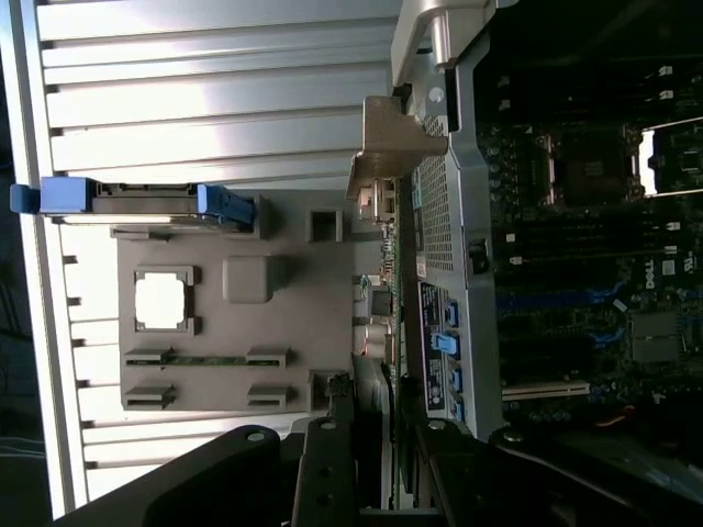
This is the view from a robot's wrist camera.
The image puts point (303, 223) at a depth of 403 millimeters.
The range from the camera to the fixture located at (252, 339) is 406 millimeters.
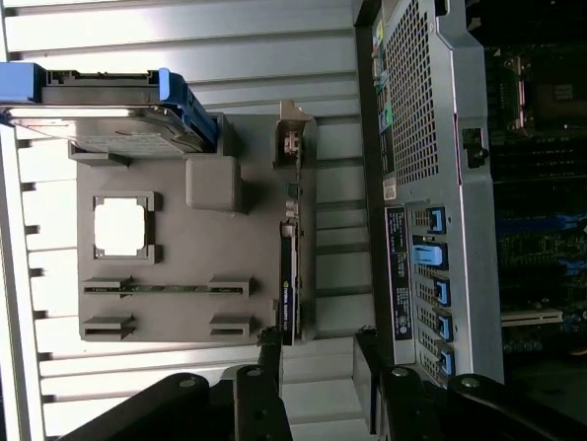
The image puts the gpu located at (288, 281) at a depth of 282 millimeters.
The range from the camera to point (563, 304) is 343 millimeters.
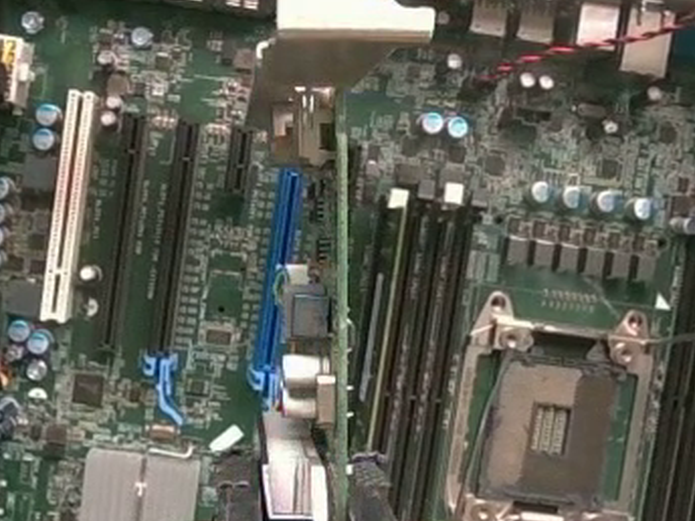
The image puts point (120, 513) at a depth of 296 millimeters.
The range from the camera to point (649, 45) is 293 millimeters.
